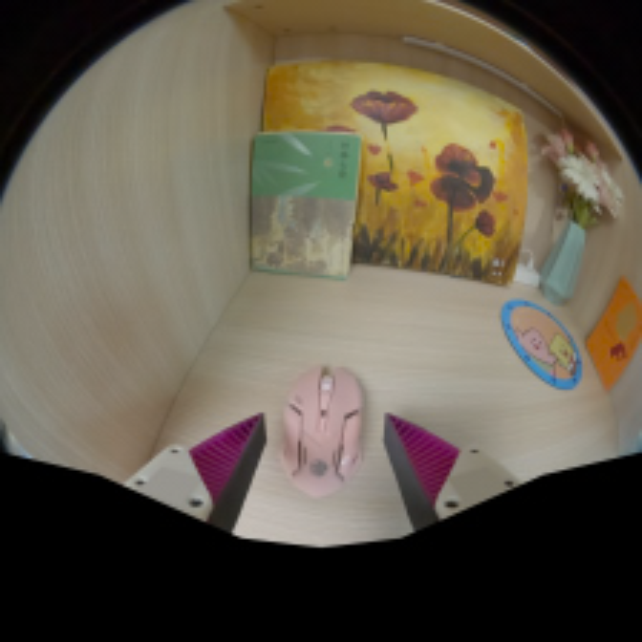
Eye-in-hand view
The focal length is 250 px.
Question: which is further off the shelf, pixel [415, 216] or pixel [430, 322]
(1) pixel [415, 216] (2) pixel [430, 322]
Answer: (1)

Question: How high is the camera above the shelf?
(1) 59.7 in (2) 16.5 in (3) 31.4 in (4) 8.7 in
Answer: (4)

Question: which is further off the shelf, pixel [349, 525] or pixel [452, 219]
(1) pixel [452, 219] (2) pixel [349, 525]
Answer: (1)

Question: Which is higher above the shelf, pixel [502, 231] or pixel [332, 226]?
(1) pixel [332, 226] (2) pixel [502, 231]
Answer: (2)

